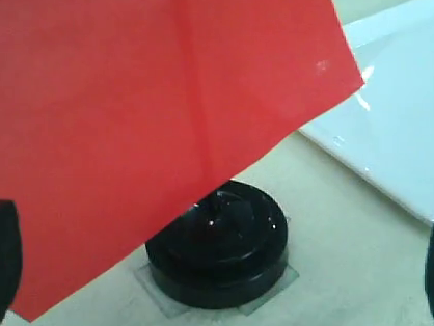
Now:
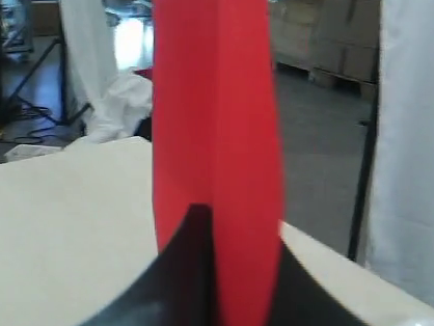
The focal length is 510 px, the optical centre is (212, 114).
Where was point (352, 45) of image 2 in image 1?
out of view
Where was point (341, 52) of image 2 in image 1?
out of view
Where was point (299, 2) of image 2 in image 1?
out of view
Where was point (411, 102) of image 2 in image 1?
out of view
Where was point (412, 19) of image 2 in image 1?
out of view
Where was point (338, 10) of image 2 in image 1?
out of view
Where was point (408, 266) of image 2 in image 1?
out of view
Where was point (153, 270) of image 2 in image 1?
on the gripper
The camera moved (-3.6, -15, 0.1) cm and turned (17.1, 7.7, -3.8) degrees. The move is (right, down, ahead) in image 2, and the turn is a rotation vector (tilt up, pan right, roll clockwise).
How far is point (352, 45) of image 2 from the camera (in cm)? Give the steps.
Match in image 1: out of view, so can't triangulate
Estimated depth: about 431.8 cm
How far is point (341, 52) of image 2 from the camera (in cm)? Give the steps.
Match in image 1: out of view, so can't triangulate
Estimated depth: about 441.4 cm
